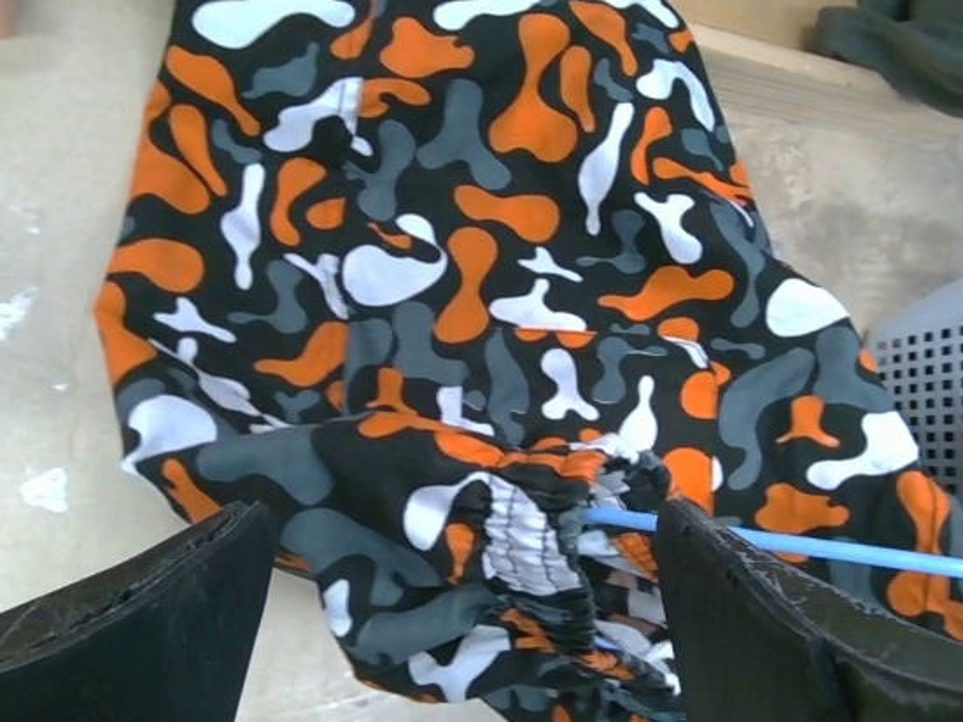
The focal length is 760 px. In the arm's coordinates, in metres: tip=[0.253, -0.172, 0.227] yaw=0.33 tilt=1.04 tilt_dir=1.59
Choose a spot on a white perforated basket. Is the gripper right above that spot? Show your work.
White perforated basket: pixel (930, 340)
Spot straight below the gripper: (386, 512)
Offset right in the picture ≈ 0.383 m
Offset up in the picture ≈ 0.097 m
Picture right, in the arm's axes = (cos(yaw), sin(yaw)) = (cos(0.33), sin(0.33)) = (0.946, 0.324)
Picture up, in the arm's axes = (-sin(yaw), cos(yaw)) = (-0.324, 0.946)
Move = offset right · picture right + offset up · picture up = 0.383 · (0.946, 0.324) + 0.097 · (-0.324, 0.946) = (0.331, 0.216) m
Goal = tip + move = (0.253, -0.172) + (0.331, 0.216) = (0.584, 0.044) m
Length of the move = √(0.331² + 0.216²) = 0.395 m
Lined up (within 0.02 m)? 0.395 ≥ 0.02, so no
